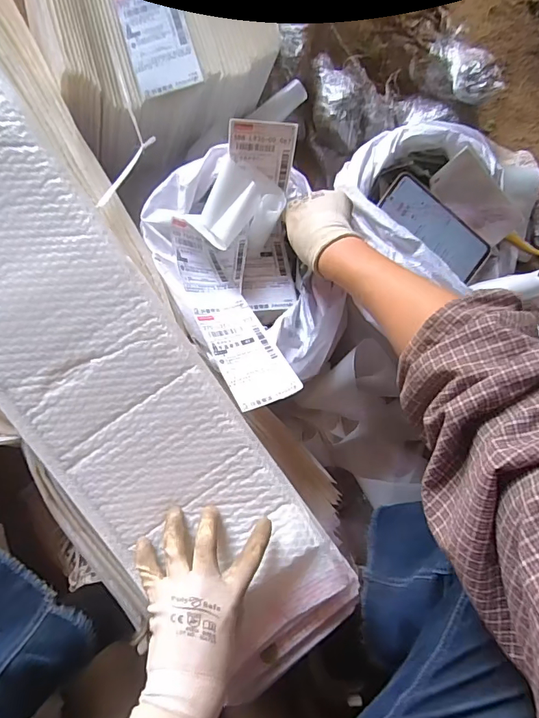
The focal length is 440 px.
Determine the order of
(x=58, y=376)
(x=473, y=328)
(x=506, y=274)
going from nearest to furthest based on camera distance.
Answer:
(x=473, y=328) → (x=58, y=376) → (x=506, y=274)

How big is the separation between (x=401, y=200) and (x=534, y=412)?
1.202 ft

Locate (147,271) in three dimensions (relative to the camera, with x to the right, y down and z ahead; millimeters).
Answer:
(-145, -104, 527)

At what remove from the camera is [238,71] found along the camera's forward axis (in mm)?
533

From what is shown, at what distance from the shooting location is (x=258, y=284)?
56.6cm

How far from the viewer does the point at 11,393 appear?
412 millimetres

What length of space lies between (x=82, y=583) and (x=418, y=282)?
21.68 inches

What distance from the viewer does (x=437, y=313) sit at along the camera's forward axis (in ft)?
1.12

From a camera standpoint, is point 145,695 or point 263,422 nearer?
point 145,695

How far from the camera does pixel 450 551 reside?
0.989 feet

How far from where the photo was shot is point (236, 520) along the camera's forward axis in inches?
17.67

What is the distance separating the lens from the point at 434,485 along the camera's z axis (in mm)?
328

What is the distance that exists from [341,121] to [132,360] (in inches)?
18.27

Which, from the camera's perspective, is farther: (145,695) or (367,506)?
(367,506)

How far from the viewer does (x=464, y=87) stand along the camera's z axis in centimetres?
61.4

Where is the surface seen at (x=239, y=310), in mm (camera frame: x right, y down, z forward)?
(-35, -58, 530)

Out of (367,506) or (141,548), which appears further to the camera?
(367,506)

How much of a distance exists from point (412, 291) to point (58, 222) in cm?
33.1

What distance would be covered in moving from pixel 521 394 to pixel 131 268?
1.139 feet

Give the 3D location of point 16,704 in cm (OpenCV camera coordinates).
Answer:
(-22.9, 31.2, 40.2)

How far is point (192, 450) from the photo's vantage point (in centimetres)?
44.2

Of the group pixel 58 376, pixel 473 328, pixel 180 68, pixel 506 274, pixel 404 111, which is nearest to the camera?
pixel 473 328

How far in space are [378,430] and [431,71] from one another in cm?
55.2
